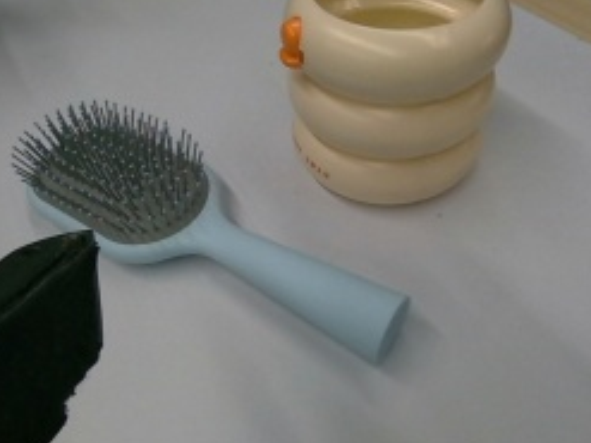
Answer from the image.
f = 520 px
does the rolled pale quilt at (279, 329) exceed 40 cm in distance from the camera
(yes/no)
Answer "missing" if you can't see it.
missing

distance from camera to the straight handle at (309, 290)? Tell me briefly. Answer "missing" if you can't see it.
The straight handle at (309, 290) has a depth from the camera of 22.0 cm.

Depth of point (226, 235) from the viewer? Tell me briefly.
Seen from the camera, point (226, 235) lies at a depth of 24.7 cm.

